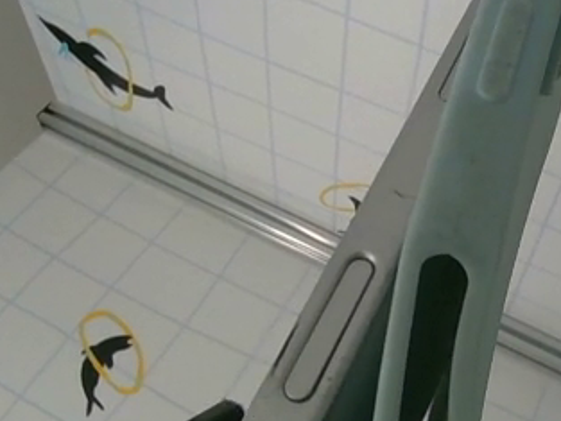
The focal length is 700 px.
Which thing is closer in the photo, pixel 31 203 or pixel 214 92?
pixel 214 92

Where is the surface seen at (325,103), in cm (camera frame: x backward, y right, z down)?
(-70.6, 4.6, -10.6)

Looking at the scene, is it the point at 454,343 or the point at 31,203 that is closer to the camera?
the point at 454,343

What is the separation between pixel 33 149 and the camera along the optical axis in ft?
3.277

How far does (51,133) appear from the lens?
1014 millimetres

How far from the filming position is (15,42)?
233.9 cm

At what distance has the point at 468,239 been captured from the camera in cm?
7.7

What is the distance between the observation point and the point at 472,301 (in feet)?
0.245

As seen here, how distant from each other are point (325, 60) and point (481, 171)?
596 mm

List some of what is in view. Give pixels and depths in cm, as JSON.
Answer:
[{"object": "phone case", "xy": [479, 262], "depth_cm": 7.6}]

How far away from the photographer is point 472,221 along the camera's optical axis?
7.8 cm

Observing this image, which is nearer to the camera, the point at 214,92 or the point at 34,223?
the point at 214,92

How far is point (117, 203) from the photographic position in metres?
0.946

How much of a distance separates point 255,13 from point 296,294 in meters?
0.346

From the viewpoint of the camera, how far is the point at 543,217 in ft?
2.129

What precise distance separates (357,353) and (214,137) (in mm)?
794

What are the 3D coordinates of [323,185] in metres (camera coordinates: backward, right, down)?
(-0.811, 0.051, -0.028)

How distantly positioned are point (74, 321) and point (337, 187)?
1.124 ft
